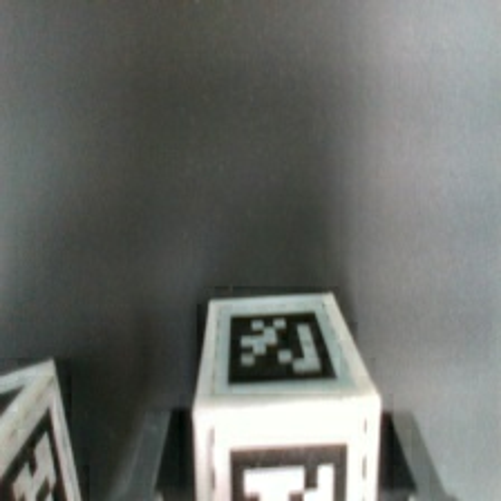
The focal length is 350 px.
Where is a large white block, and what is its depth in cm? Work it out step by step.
Position in the image: (287, 408)
Edges: (195, 398), (379, 398)
Size in the image = 379 - 195 = 184 px
Actual size ≈ 3.0 cm
Depth = focal length · actual size / size in the image = 350 · 3.0 / 184 = 5.7 cm
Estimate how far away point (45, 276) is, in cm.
8.7
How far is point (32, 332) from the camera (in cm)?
8.8
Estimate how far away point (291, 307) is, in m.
0.083
